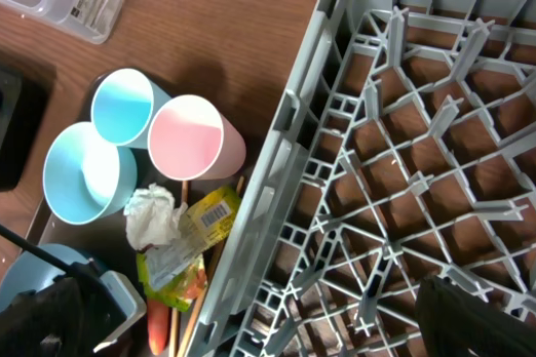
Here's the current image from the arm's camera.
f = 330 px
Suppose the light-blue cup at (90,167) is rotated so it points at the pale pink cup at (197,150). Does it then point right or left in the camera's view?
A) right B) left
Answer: A)
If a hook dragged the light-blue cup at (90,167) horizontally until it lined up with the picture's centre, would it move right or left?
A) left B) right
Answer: B)
